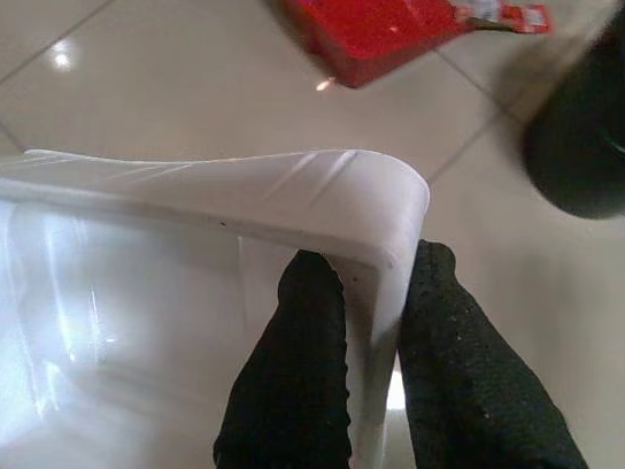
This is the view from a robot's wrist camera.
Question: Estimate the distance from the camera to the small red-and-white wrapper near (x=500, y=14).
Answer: 26.3 inches.

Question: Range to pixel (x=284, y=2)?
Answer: 26.3 inches.

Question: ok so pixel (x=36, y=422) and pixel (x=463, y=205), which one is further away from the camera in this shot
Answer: Pixel (x=463, y=205).

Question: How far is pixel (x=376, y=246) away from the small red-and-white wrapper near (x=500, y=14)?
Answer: 28.6 inches.

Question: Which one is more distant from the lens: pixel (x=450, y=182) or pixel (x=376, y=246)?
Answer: Pixel (x=450, y=182).

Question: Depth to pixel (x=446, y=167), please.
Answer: 24.5 inches.

